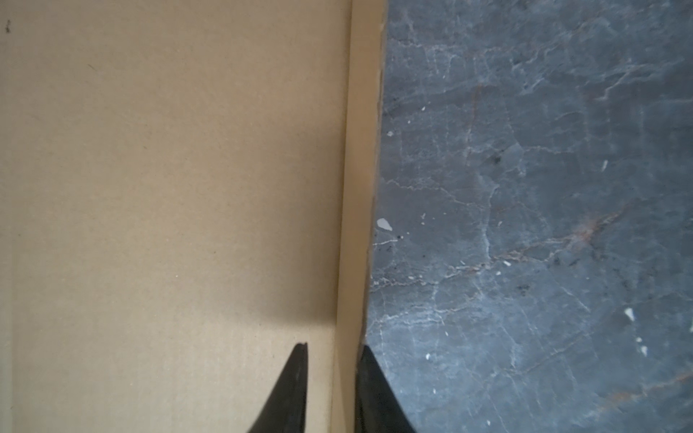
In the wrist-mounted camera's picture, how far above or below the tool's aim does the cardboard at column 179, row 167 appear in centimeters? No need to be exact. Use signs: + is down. -5
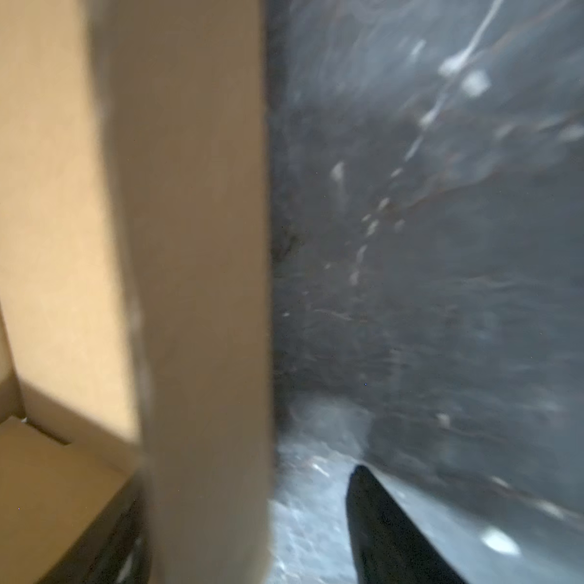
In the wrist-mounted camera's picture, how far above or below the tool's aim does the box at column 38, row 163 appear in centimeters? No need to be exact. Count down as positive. -7
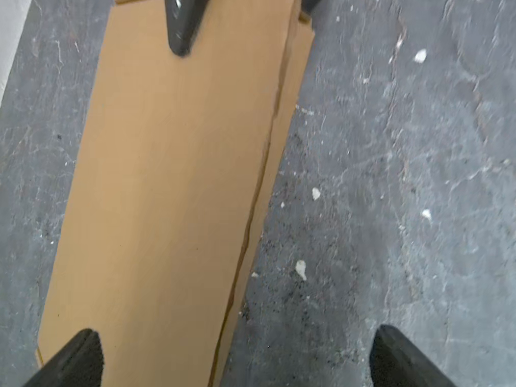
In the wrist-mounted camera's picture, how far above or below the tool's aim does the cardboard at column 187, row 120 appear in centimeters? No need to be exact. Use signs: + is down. -3
